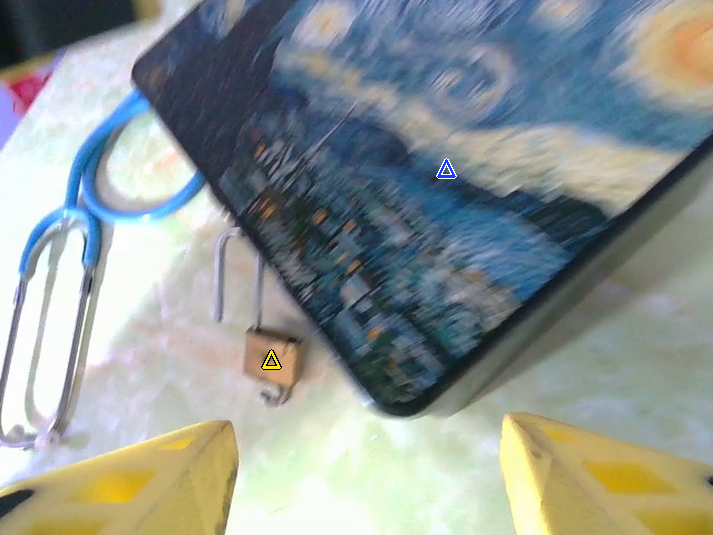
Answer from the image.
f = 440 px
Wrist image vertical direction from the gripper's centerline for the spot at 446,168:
up
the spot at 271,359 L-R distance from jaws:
0.048 metres left
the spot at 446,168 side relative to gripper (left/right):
right
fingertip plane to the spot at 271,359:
0.115 metres
